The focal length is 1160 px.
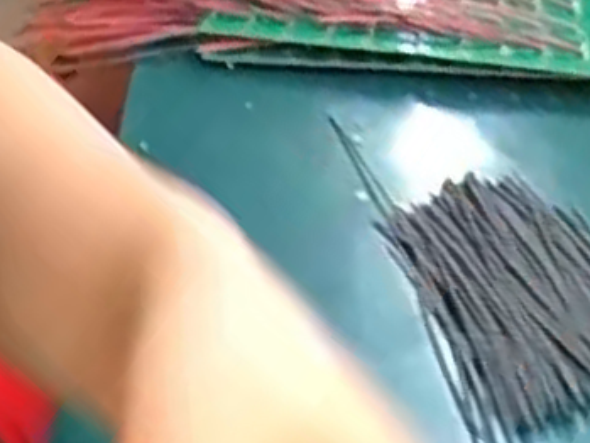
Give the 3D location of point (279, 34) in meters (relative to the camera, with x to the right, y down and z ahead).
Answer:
(-0.007, -0.092, 0.565)

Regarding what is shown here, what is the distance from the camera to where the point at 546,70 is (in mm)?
565

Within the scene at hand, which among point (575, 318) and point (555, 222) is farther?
point (555, 222)

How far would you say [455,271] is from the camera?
1.486 ft

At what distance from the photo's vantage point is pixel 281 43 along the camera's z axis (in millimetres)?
567

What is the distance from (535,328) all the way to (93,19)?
0.284m

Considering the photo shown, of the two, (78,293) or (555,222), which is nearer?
(78,293)

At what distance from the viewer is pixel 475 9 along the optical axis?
1.959ft

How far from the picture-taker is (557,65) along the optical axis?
56.7 centimetres

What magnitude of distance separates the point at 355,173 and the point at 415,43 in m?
0.090

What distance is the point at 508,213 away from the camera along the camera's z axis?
0.477 m

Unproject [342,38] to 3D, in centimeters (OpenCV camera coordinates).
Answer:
(2.3, -8.9, 56.2)

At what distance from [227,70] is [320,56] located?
0.046 metres

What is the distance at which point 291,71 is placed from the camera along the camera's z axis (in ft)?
1.853

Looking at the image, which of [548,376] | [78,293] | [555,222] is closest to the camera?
[78,293]

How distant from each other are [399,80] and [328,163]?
0.073 m

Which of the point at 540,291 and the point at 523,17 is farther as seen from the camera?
the point at 523,17

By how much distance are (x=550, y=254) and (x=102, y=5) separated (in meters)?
0.264

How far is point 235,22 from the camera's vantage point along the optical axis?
570 millimetres

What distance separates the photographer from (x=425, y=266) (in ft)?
1.500

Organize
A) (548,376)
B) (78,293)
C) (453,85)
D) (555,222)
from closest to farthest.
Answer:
1. (78,293)
2. (548,376)
3. (555,222)
4. (453,85)

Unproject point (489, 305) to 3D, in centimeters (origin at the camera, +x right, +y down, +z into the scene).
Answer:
(7.2, 3.1, 43.6)

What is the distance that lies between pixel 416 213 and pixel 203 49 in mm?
151
